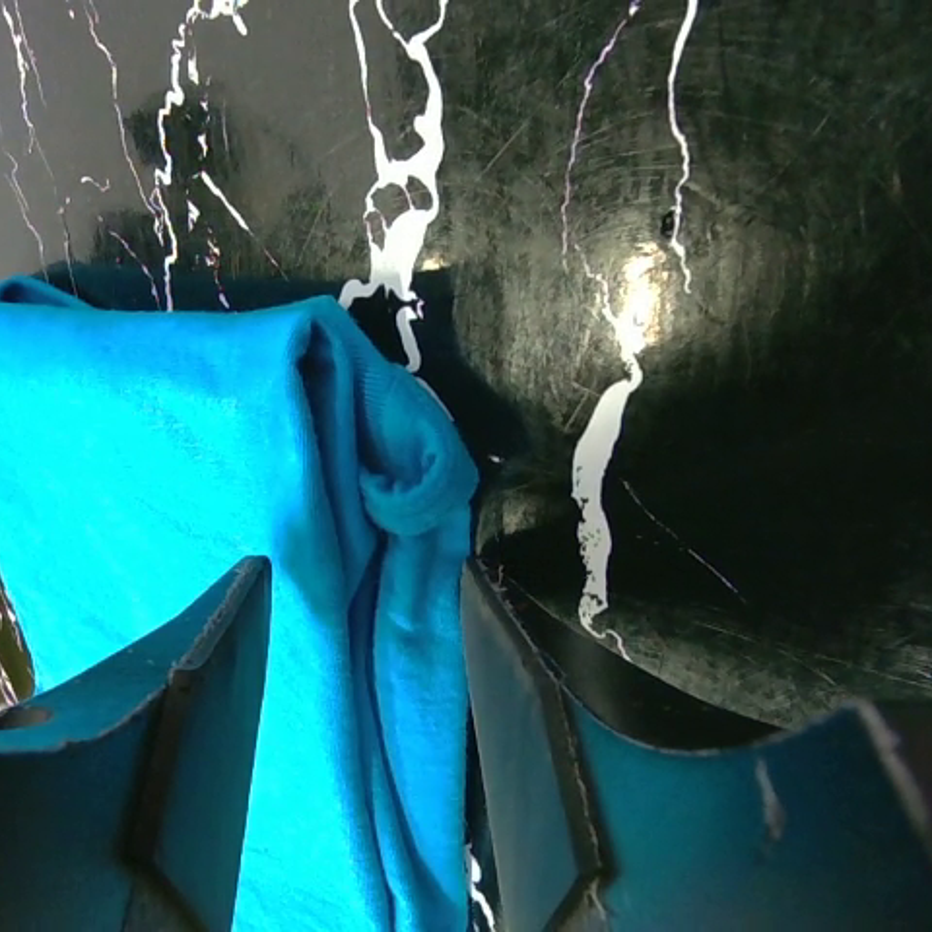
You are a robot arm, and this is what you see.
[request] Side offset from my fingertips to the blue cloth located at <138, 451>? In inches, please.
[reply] 1.9 in left
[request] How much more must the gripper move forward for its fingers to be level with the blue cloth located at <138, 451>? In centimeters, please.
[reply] 3.0 cm
